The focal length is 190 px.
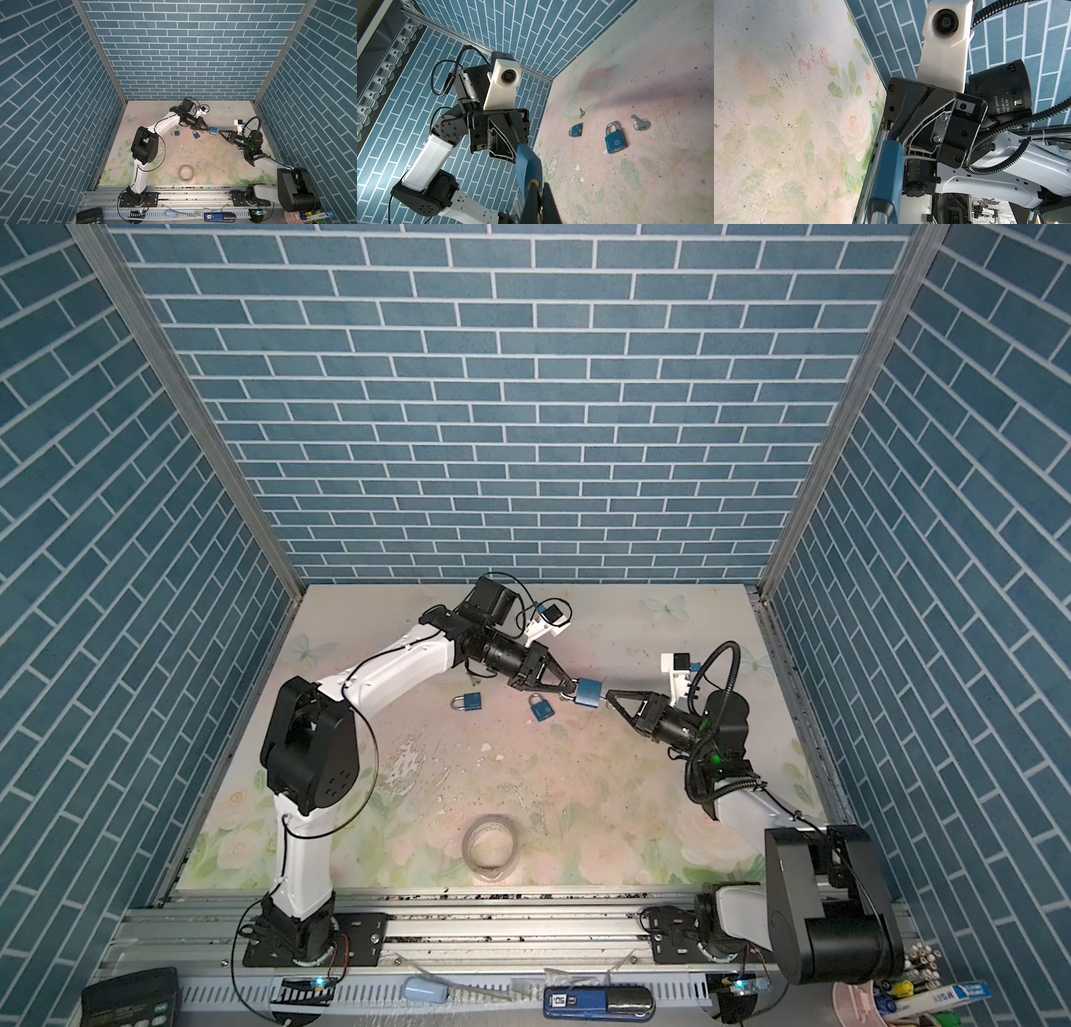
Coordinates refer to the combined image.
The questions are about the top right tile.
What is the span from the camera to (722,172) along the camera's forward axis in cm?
18.0

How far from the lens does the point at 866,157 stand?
451 millimetres

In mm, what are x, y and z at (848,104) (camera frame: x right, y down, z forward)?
(-100, -13, 413)

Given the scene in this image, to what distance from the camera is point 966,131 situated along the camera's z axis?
179mm

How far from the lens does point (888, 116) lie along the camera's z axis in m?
0.19

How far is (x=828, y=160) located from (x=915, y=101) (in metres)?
0.23

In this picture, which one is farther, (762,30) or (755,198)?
(762,30)

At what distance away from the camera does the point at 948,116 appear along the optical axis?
0.548 ft

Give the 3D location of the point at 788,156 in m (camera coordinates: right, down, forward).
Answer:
(-0.153, 0.061, 0.257)

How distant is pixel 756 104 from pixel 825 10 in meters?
0.25

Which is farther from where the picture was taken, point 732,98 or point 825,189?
point 825,189

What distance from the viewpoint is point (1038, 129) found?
716mm

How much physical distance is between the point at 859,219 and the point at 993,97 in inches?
13.40

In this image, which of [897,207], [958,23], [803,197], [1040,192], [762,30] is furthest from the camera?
[1040,192]

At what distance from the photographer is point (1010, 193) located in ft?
1.21

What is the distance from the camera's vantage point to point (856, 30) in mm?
489

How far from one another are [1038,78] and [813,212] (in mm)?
660

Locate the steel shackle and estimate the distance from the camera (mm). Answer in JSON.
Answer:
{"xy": [877, 223], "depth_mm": 81}
